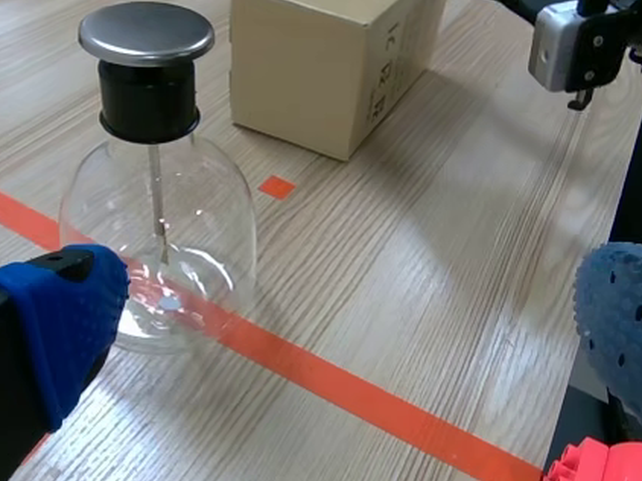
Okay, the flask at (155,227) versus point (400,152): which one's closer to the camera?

the flask at (155,227)

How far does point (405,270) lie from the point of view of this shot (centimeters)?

35.5 cm

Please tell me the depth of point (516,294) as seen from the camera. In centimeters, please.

34.9 cm

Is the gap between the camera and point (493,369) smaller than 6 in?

no

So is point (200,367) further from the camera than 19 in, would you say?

no

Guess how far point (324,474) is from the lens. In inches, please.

10.2 in

